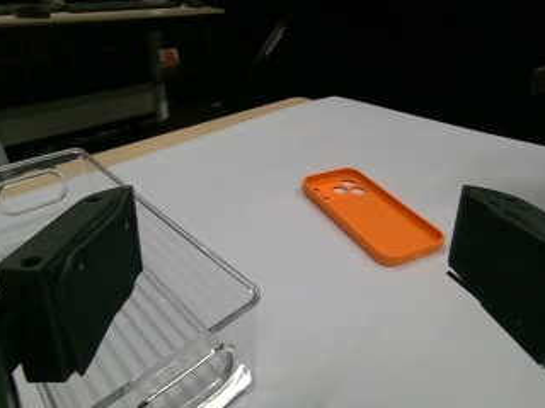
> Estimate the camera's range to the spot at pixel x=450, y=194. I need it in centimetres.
42.5 cm
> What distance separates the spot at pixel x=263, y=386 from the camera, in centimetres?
22.3 cm
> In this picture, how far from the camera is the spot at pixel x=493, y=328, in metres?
0.262 m
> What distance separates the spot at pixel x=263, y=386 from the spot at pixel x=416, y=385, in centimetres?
9.4 cm
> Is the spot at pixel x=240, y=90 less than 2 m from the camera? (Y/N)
Y
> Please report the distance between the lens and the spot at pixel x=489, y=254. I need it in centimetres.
8.5 cm
